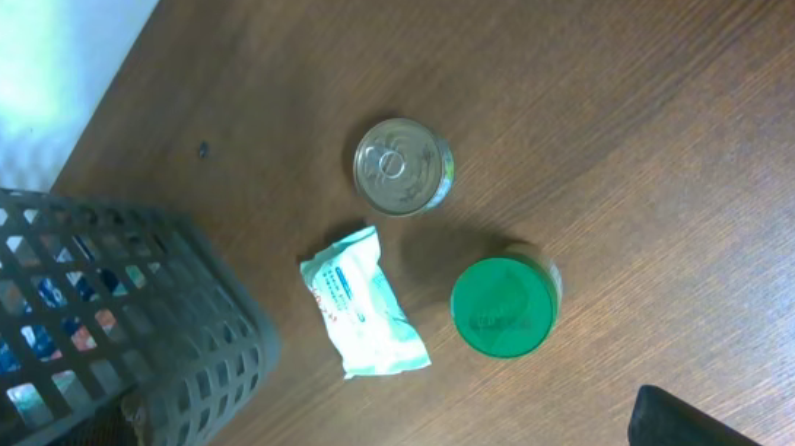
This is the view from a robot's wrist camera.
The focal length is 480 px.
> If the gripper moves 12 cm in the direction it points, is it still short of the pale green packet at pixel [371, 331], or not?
yes
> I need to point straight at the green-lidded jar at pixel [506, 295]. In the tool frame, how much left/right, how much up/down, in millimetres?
69 mm right, 86 mm down
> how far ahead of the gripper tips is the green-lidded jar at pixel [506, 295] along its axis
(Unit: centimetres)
~18.3 cm
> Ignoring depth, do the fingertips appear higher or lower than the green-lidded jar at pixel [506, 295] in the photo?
lower
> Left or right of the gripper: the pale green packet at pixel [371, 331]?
left
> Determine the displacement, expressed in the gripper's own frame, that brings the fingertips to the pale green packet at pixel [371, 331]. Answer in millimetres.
20 mm left, 158 mm down, 245 mm forward
